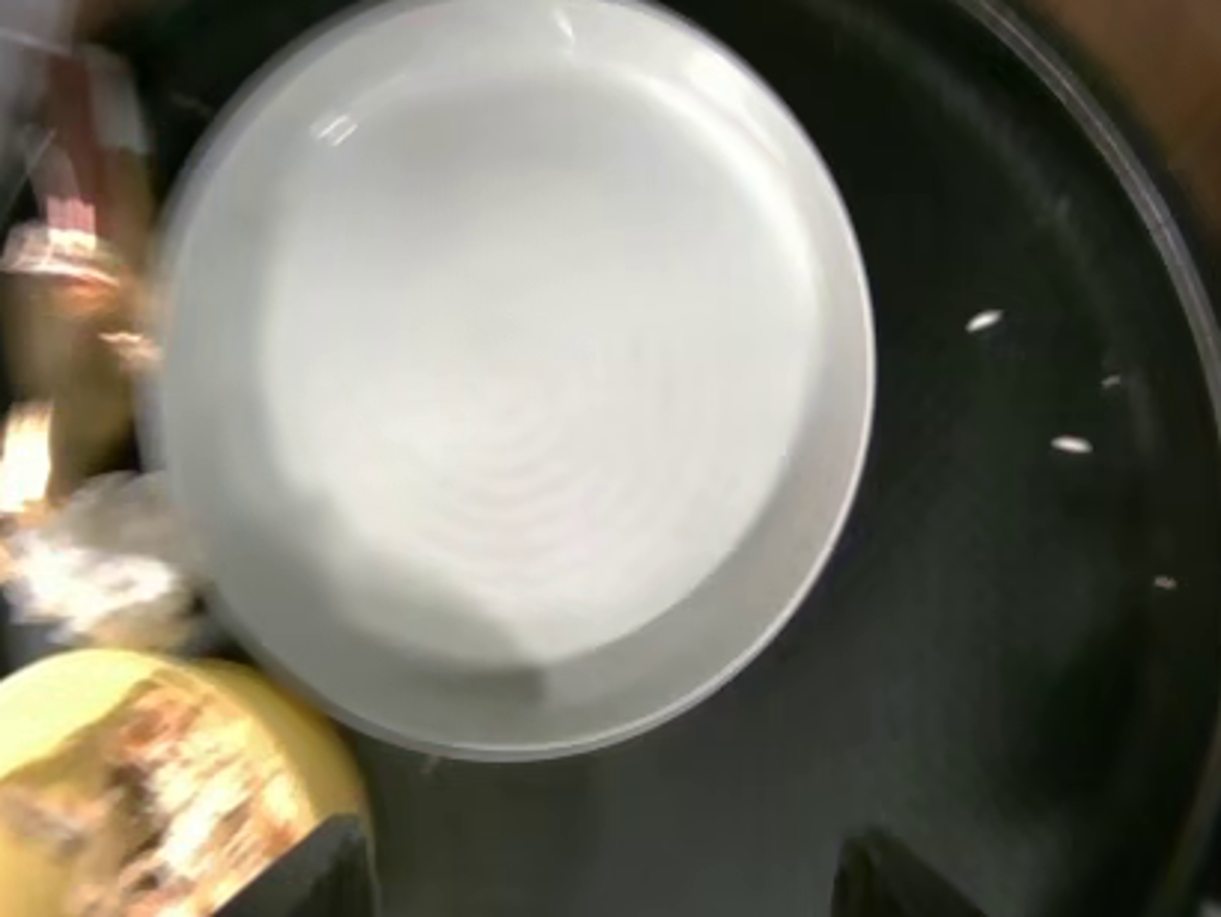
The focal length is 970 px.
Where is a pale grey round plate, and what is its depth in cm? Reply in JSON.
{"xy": [513, 394], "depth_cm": 25.8}
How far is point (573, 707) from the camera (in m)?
0.252
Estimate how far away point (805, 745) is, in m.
0.245
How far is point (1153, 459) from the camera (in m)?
0.220
